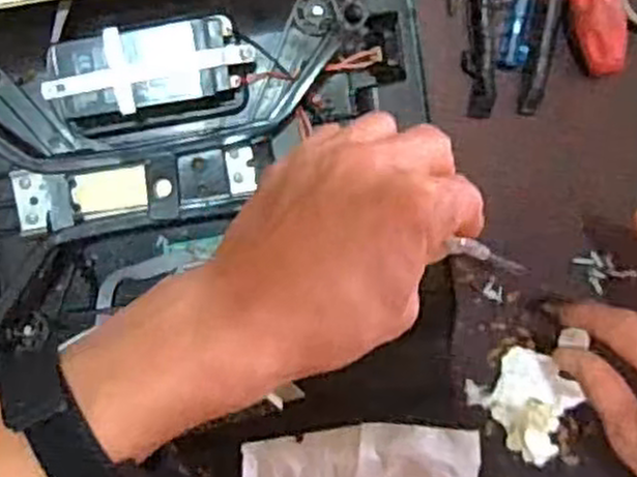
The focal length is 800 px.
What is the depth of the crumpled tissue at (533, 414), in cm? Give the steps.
Opposite edges: (469, 387), (546, 465)
Physical span: about 7.5 cm
Span in the image = sqrt((546 - 469)^2 + (465 - 387)^2) = 110 px
Depth = focal length * physical span / span in the image = 800 * 7.5 / 110 = 54.5 cm
